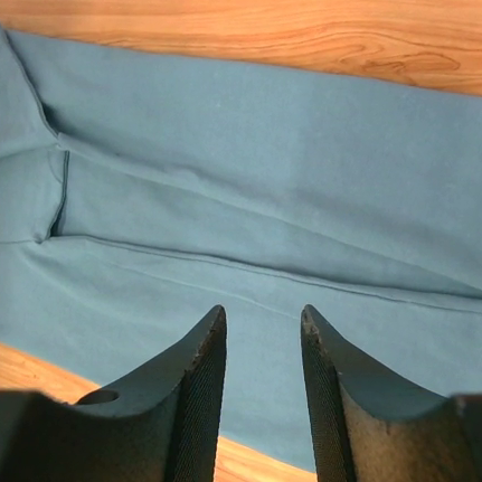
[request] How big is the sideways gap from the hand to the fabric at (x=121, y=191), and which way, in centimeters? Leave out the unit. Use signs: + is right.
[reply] -11.3
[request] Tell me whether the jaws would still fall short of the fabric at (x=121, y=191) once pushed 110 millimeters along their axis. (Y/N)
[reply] Y
